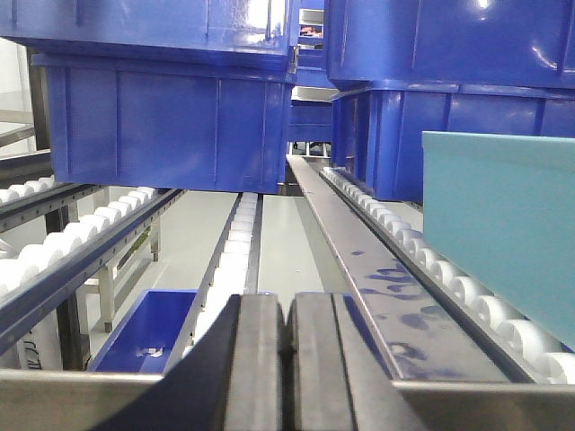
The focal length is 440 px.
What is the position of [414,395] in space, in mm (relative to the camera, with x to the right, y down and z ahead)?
(50, 71, 160)

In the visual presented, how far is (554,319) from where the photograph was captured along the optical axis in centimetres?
23.4

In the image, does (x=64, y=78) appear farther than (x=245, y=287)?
Yes

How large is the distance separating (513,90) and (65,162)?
0.599 m

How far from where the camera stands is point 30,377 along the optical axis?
15.8 cm

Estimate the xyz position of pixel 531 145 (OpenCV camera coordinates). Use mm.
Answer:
(145, -28, 253)

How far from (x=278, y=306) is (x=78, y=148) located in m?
0.581

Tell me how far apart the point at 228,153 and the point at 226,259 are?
0.267 m

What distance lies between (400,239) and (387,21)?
1.111ft

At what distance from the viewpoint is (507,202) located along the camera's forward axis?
0.282 m

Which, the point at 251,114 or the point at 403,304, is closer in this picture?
the point at 403,304

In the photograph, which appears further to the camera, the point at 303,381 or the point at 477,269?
the point at 477,269

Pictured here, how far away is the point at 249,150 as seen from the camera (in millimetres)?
645

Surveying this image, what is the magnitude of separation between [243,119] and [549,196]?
1.449 ft

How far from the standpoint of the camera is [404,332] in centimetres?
23.6

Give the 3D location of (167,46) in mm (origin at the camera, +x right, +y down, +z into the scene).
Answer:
(-122, -170, 514)

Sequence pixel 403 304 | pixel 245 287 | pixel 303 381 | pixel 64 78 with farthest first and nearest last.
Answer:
pixel 64 78, pixel 245 287, pixel 403 304, pixel 303 381

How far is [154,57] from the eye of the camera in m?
0.540

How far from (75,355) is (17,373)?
41.93 inches

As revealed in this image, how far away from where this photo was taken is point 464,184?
33.4 centimetres

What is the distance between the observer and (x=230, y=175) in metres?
0.649

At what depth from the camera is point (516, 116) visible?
587 millimetres

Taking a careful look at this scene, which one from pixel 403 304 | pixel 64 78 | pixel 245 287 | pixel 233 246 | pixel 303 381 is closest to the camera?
pixel 303 381
